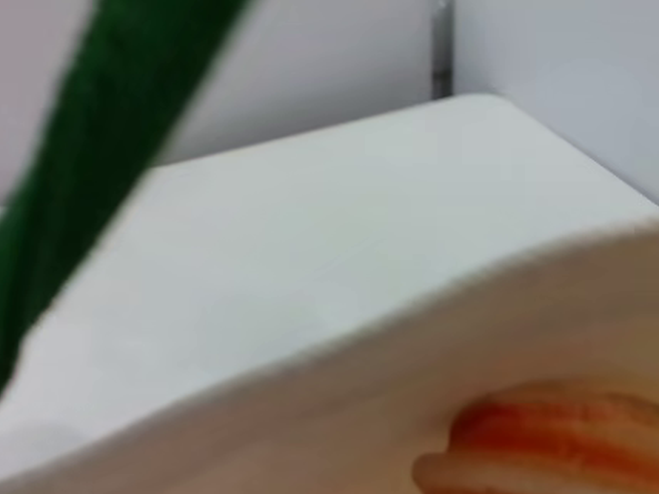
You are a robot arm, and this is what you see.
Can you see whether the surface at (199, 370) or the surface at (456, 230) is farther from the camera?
surface at (456, 230)
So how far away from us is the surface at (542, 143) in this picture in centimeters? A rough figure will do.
61
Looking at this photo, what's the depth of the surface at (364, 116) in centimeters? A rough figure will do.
69
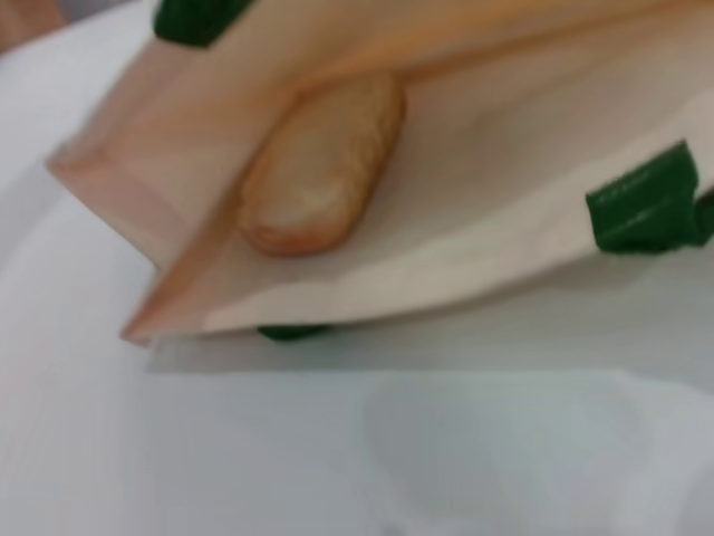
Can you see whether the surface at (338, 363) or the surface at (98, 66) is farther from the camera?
surface at (98, 66)
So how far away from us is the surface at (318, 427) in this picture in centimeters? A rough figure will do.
27
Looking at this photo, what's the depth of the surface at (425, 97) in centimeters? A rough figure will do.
35
